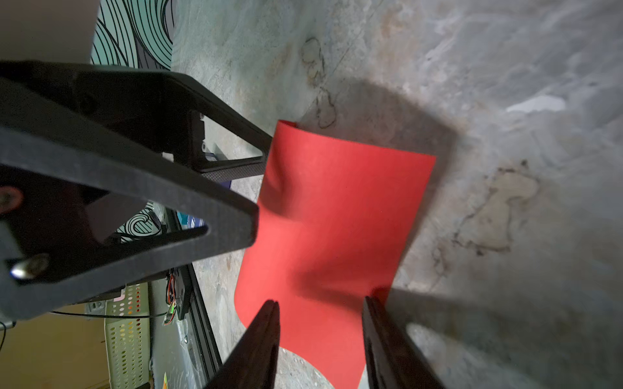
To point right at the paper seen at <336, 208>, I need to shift 7mm right and 42mm up.
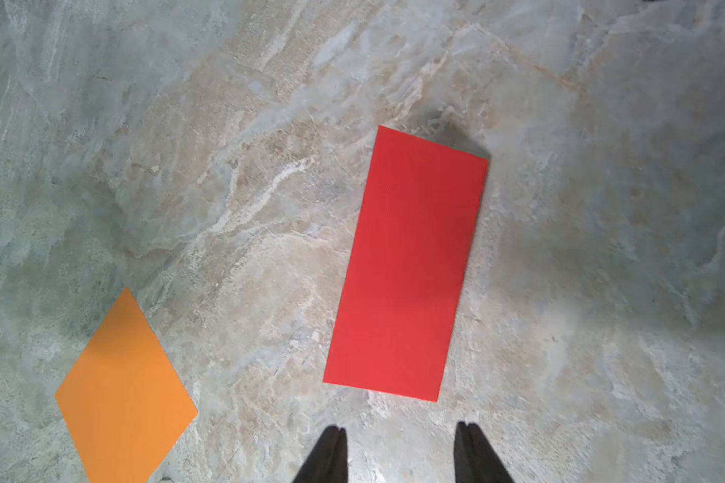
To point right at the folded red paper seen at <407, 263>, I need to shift 5mm right and 10mm up.
